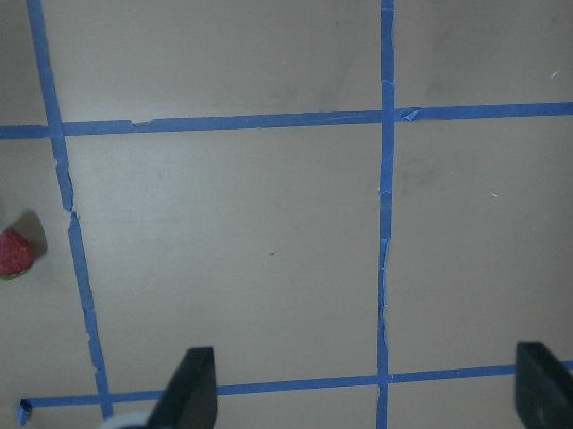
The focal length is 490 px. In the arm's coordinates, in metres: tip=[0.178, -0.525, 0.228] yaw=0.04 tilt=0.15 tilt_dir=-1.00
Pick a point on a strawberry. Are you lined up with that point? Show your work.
Strawberry: pixel (7, 257)
Going straight down, the gripper lands at: (320, 187)
Gap right in the image ≈ -0.228 m
Gap up in the image ≈ -0.035 m
Image right, in the arm's axes = (cos(yaw), sin(yaw)) = (cos(0.04), sin(0.04)) = (0.999, 0.040)
Image up, in the arm's axes = (-sin(yaw), cos(yaw)) = (-0.040, 0.999)
Move = gap right × image right + gap up × image up = -0.228 × (0.999, 0.040) + (-0.035) × (-0.040, 0.999) = (-0.226, -0.044) m
Goal = tip + move = (0.178, -0.525) + (-0.226, -0.044) = (-0.048, -0.569) m
Length of the move = √((-0.226)² + (-0.044)²) = 0.230 m
Lined up (within 0.02 m)? 0.230 ≥ 0.02, so no
